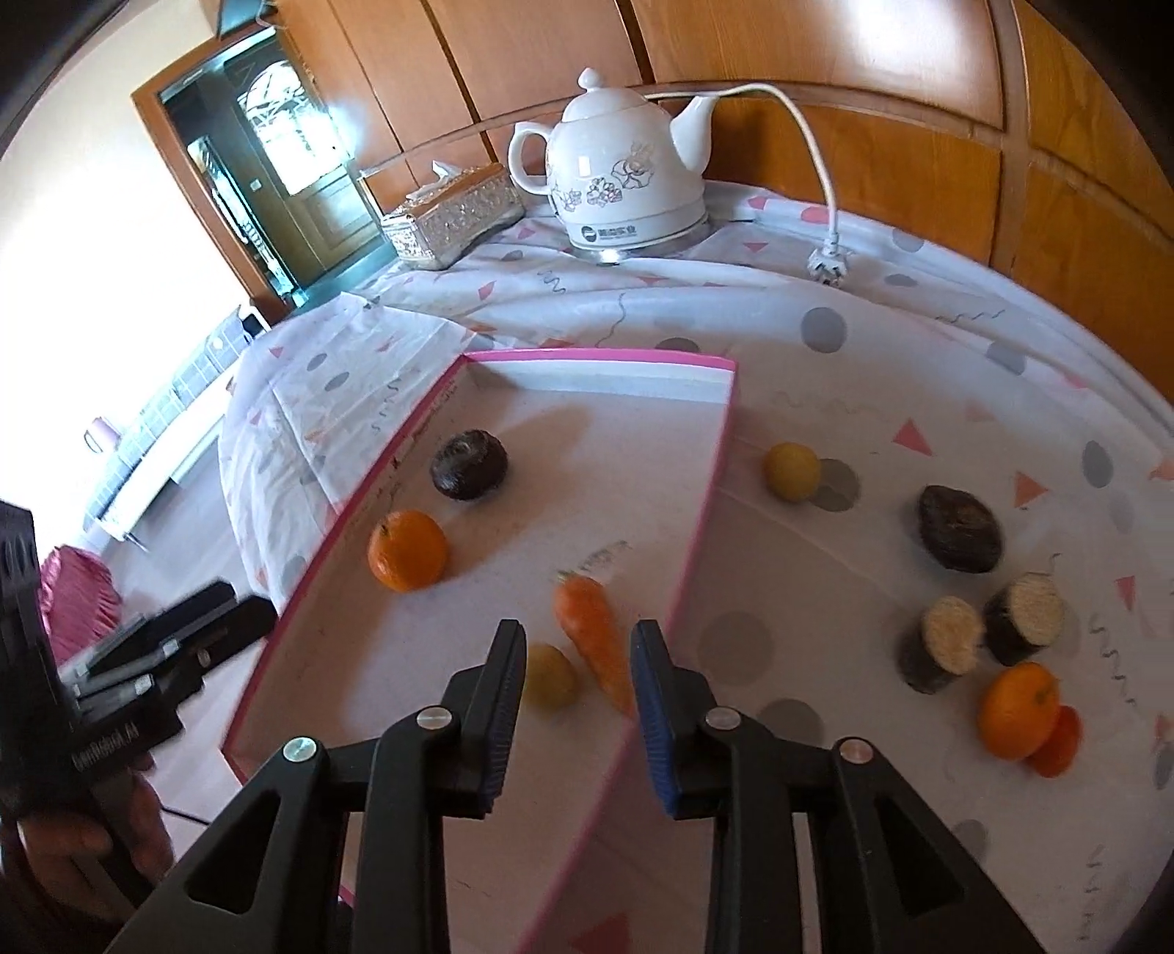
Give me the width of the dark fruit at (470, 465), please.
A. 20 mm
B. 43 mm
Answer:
B.
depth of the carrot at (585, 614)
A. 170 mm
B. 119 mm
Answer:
A.
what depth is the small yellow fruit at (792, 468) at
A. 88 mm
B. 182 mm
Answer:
B.
